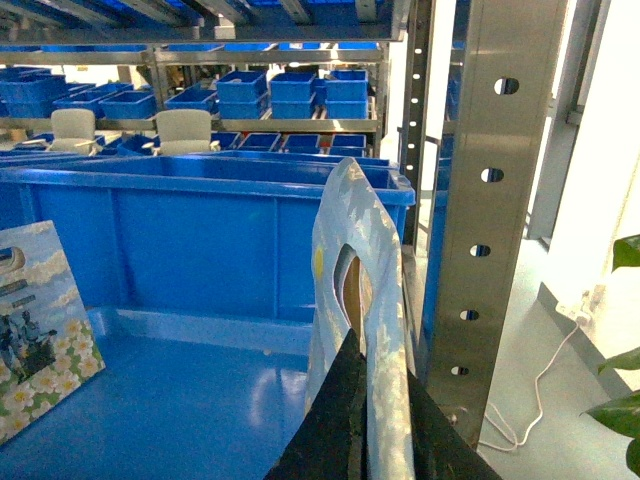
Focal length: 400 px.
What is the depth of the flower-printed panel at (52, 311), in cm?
34.6
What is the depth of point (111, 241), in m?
0.456
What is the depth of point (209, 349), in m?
0.447
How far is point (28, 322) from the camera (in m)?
0.335
